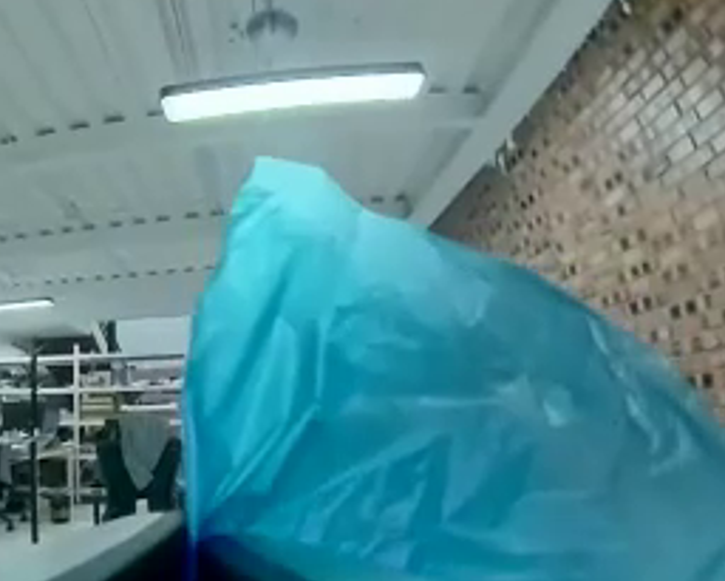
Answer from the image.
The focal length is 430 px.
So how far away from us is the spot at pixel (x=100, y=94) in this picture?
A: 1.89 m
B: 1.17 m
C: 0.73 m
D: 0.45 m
A
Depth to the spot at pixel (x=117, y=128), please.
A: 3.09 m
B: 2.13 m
B
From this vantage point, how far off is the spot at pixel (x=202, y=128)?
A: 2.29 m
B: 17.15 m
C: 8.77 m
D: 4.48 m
A
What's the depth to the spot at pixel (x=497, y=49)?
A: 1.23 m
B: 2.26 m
B
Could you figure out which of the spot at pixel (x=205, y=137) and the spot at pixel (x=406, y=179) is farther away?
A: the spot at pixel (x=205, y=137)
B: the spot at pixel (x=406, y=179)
B
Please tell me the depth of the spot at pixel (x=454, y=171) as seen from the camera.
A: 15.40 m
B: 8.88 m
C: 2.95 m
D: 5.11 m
C
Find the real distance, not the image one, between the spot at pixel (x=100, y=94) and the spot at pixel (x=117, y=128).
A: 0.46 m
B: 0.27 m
B
